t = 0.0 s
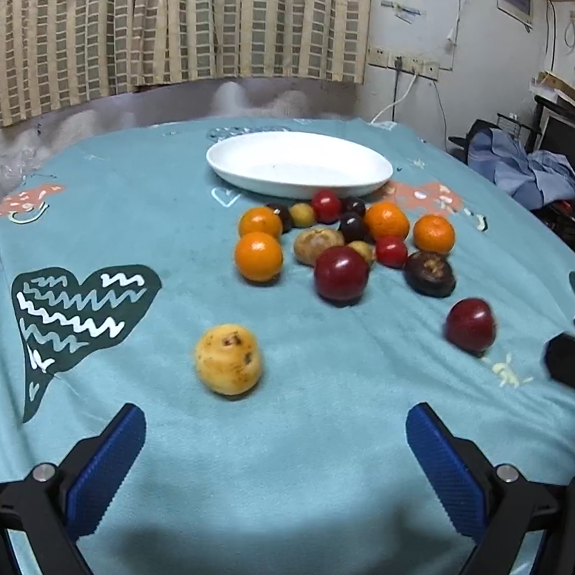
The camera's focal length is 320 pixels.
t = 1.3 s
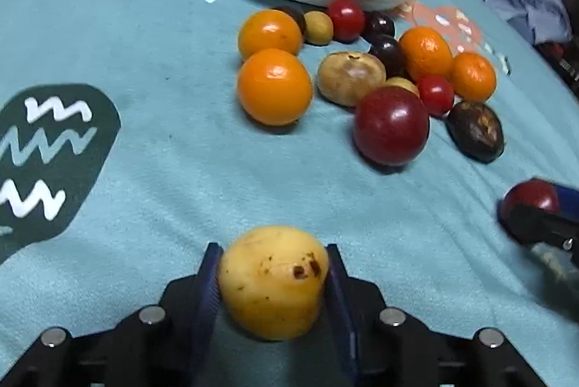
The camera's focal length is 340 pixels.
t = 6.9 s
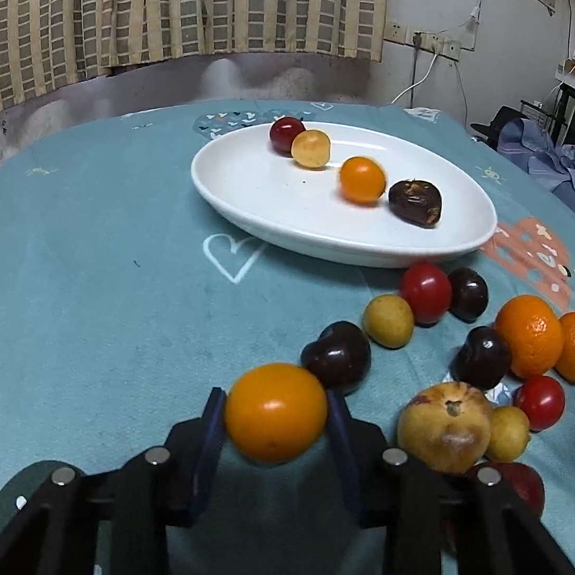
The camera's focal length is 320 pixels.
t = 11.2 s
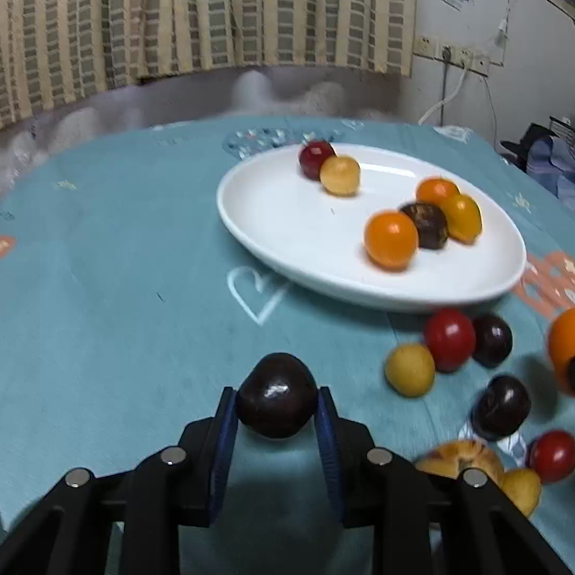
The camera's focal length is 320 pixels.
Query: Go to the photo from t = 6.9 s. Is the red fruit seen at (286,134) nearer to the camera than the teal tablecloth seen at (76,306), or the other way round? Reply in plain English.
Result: The teal tablecloth.
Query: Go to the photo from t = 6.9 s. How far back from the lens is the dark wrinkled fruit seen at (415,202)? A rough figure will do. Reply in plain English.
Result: The dark wrinkled fruit seen at (415,202) sits about 22 cm away.
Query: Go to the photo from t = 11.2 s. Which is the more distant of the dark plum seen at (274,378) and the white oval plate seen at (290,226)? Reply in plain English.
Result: The white oval plate is further away.
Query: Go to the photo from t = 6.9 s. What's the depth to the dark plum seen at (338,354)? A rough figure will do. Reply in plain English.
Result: That's 13 cm.
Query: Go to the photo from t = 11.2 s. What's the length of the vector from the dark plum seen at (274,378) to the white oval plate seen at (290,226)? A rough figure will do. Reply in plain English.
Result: About 17 cm.
